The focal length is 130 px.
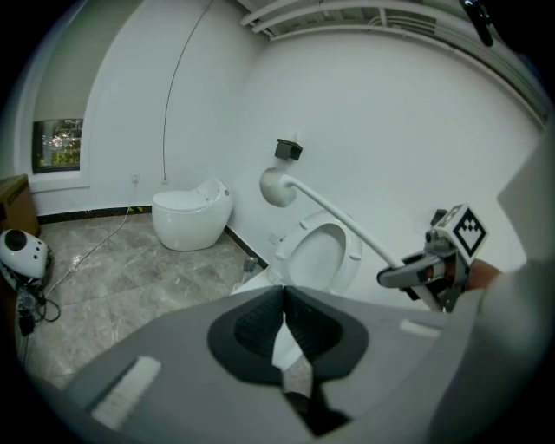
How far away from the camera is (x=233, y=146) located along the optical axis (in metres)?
1.27

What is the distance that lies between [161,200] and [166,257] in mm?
467

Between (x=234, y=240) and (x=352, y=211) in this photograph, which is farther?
(x=234, y=240)

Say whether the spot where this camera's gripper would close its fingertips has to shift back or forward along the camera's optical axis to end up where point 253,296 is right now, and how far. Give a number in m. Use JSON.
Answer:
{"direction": "back", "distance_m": 0.026}

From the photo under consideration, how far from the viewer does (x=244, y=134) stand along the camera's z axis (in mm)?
1178

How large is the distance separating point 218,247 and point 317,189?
1.09 metres

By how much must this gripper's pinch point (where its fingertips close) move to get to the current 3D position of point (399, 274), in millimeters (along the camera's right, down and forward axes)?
(173, 29, 42)

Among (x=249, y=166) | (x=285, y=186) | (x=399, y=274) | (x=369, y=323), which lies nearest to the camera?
(x=369, y=323)

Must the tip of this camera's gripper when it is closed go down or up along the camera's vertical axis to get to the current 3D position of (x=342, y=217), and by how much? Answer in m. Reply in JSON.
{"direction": "up", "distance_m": 0.061}

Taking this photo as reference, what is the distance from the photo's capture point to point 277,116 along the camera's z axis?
0.96 metres

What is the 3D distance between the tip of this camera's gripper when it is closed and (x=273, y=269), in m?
0.56

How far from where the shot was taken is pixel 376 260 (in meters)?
0.71

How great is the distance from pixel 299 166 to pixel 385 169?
1.918ft

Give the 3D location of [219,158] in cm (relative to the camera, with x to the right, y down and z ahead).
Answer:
(-72.6, -74.9, 138.9)

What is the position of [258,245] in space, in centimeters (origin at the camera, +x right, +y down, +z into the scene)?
(-21.6, 24.2, 125.7)

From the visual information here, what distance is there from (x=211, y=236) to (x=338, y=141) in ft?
4.19

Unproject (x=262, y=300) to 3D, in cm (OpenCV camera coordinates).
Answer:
(-1.2, 5.3, 7.9)

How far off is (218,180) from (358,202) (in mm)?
1146

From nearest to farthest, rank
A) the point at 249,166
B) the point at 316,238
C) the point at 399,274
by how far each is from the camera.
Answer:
the point at 399,274, the point at 316,238, the point at 249,166

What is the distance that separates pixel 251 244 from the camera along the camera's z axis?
51.46 inches

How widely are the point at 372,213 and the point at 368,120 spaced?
610 mm

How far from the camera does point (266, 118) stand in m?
1.02

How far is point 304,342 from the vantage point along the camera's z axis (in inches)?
3.05

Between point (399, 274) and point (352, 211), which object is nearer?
point (399, 274)

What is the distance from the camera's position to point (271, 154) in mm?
1049

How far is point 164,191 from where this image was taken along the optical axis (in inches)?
49.41

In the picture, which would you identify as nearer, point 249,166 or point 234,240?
point 249,166
